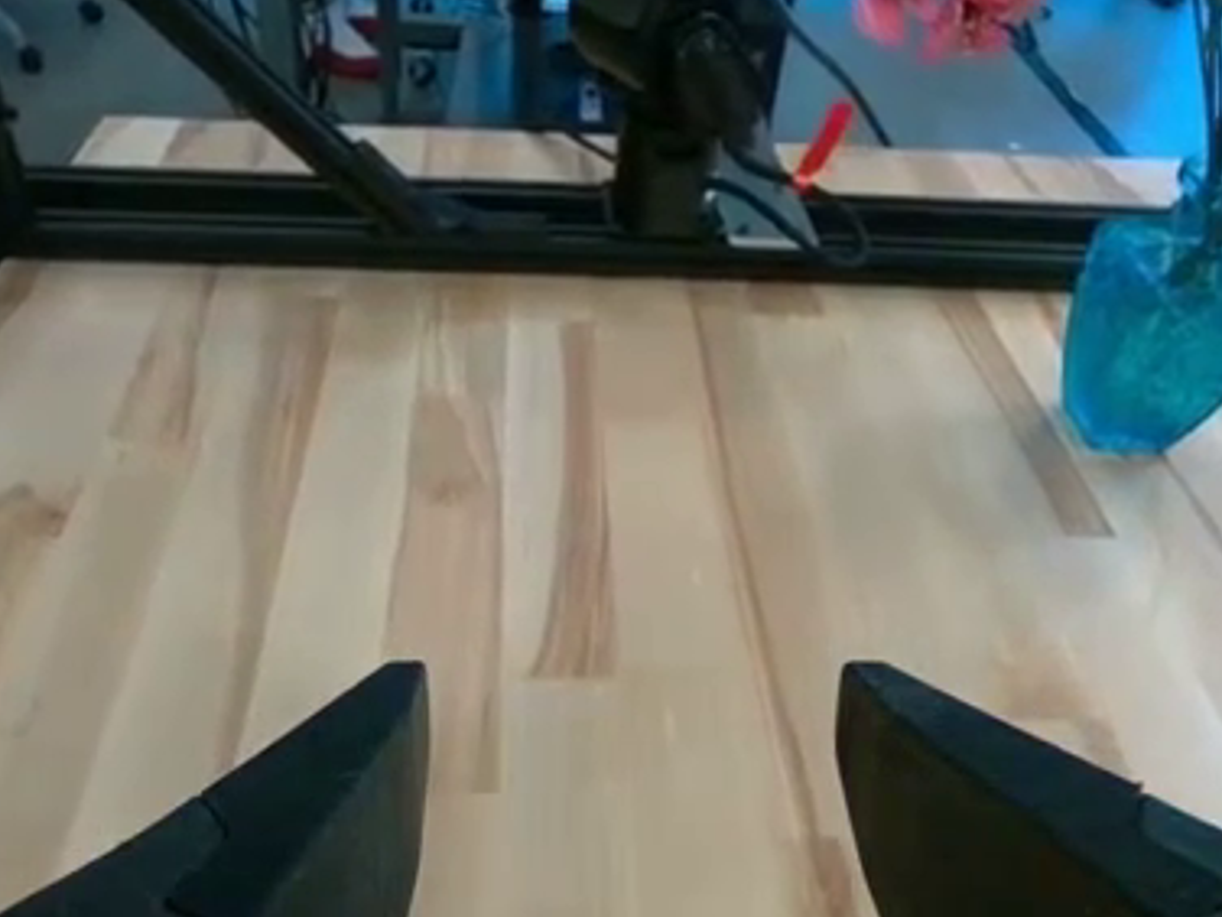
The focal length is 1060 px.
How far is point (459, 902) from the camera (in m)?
0.32
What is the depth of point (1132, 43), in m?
3.50
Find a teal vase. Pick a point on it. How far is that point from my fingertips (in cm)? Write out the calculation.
Where the fingertips would meet: at (662, 714), depth ≈ 10.9 cm
Teal vase: at (1184, 300), depth ≈ 43.7 cm
Forward = object depth − fingertip depth = 43.7 − 10.9 = 32.8 cm
Right of the fingertips ≈ 25.0 cm
Down from the fingertips ≈ -11.6 cm
Total distance = √(forward² + right² + down²) = √(32.8² + 25.0² + (-11.6)²) = 42.8 cm
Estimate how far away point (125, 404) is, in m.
0.48
